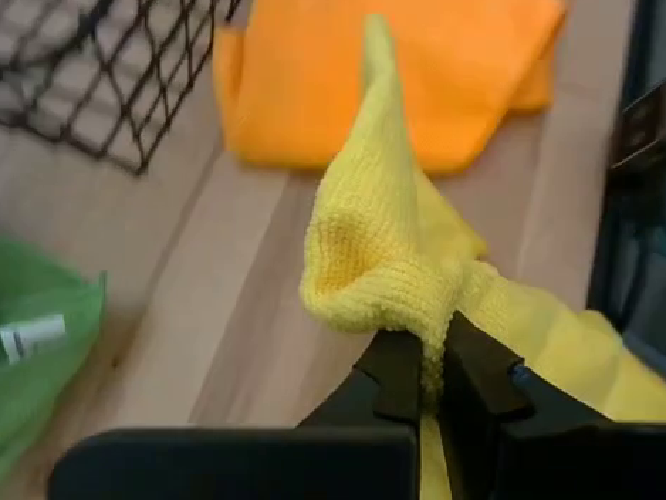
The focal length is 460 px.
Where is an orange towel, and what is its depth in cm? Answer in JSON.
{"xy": [475, 39], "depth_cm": 27.7}
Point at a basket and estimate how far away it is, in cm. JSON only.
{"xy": [74, 64], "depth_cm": 27.3}
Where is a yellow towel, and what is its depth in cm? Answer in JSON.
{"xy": [395, 273], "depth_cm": 9.3}
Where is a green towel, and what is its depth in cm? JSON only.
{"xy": [10, 310], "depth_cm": 20.3}
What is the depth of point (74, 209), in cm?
24.9
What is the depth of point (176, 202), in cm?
25.9
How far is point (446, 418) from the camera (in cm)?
8.3
